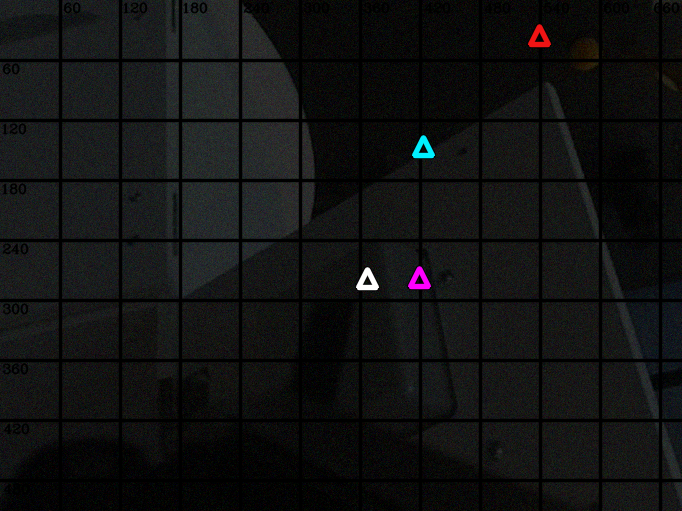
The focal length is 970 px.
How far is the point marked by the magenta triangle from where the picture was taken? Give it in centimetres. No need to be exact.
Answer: 45 centimeters
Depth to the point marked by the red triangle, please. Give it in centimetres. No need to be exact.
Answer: 188 centimeters
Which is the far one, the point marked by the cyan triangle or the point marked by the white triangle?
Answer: the point marked by the cyan triangle
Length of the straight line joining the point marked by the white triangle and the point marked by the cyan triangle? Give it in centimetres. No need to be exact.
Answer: 173 centimeters
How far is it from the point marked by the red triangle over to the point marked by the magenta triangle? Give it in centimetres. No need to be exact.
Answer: 154 centimeters
